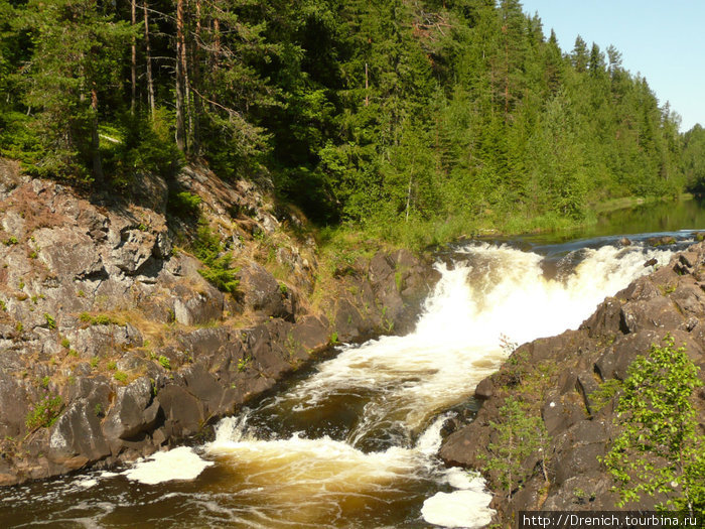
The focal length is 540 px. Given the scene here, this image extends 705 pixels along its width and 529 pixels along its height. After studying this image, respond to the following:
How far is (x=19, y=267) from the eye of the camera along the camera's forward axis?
46.1ft

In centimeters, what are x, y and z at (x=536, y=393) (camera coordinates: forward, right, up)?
(1251, 428, -300)

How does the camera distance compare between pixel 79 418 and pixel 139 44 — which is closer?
pixel 79 418

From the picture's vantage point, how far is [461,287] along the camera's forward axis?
2481cm

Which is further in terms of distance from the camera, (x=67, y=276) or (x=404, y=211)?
(x=404, y=211)

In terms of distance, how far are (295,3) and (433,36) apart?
29.5 metres

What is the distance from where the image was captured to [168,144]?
2012 centimetres

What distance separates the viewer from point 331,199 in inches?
1183

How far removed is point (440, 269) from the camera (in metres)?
25.8

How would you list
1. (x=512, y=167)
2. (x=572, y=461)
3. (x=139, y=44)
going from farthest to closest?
(x=512, y=167) → (x=139, y=44) → (x=572, y=461)

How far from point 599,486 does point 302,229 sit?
19.6 m

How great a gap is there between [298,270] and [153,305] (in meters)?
7.91

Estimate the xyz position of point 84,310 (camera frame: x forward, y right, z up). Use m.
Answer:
(14.42, -7.21, -1.24)

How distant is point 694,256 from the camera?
13.7 m

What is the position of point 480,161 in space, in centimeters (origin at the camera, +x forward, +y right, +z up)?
(4469, 1068, 855)

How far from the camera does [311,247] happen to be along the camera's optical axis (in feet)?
84.8

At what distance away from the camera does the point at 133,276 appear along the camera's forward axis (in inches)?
629

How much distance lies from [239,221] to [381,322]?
7.36 metres

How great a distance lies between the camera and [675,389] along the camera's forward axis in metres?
5.91

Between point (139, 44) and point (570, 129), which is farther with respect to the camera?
point (570, 129)

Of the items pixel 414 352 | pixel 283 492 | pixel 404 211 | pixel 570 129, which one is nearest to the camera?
pixel 283 492

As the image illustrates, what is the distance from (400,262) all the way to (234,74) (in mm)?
10914

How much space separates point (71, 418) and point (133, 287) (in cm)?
445
